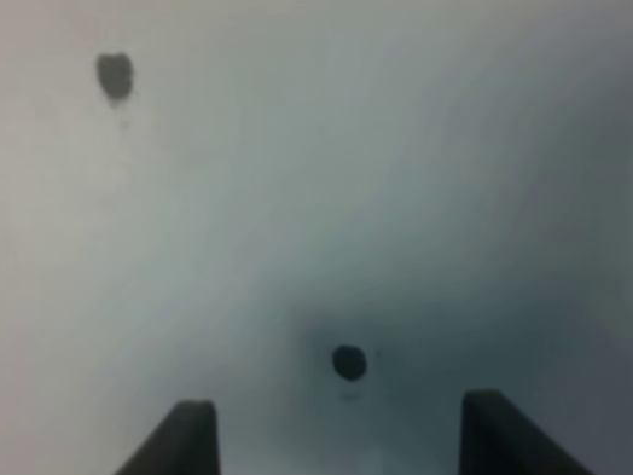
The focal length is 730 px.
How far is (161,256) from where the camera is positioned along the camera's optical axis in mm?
173

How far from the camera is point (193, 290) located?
6.88 inches

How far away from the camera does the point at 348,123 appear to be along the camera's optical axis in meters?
0.17

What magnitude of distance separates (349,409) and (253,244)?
0.155 feet

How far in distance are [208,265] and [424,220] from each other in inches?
2.06

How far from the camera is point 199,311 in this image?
0.576ft

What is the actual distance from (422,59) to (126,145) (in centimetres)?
7.0

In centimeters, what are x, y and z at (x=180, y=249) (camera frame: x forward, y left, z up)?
(17.3, 3.2, -0.3)

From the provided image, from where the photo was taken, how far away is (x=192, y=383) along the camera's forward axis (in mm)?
178

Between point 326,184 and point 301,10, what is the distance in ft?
0.13

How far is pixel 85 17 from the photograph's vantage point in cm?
16.3

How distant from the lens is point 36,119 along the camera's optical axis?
16.6 centimetres

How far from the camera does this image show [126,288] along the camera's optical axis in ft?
0.57

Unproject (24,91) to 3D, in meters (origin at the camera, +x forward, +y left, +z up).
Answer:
(0.165, 0.065, 0.033)

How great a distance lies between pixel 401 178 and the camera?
0.566ft

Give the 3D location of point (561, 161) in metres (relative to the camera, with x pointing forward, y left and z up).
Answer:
(0.173, -0.057, 0.018)

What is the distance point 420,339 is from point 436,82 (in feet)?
0.20

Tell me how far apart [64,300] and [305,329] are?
5.7 centimetres
